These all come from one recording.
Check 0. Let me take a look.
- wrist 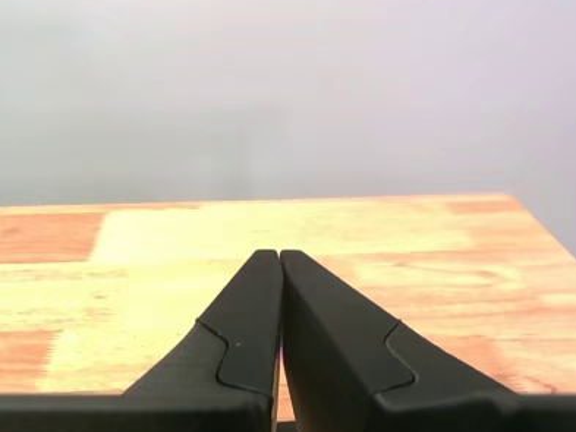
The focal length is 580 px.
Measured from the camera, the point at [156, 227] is 47.9 centimetres away.
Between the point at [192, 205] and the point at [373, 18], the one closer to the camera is the point at [192, 205].
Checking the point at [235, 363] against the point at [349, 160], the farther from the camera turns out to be the point at [349, 160].
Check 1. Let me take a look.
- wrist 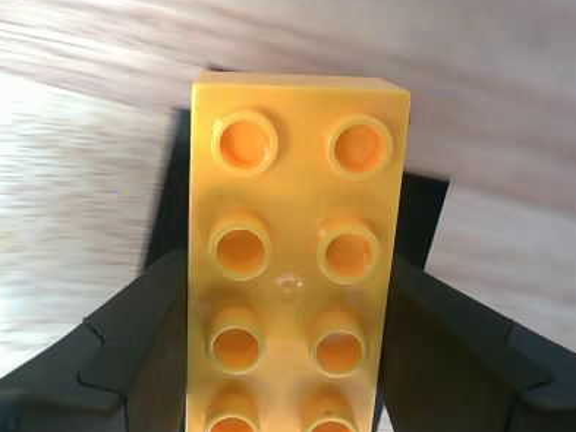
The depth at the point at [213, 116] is 8.5 centimetres.
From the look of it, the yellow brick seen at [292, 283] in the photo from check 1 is 9.2 centimetres from the camera.
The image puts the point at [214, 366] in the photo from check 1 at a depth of 9.5 centimetres.
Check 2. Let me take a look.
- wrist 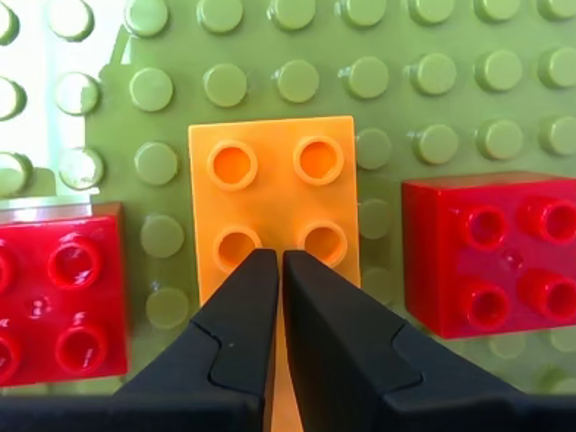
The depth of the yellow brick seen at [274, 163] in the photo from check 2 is 11.1 centimetres.
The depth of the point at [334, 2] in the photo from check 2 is 12.5 centimetres.
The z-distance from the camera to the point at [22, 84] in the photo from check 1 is 13.6 centimetres.
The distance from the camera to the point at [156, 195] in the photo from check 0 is 106.4 centimetres.
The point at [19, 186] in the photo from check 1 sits 14.1 centimetres from the camera.
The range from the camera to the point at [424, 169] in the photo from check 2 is 13.6 centimetres.
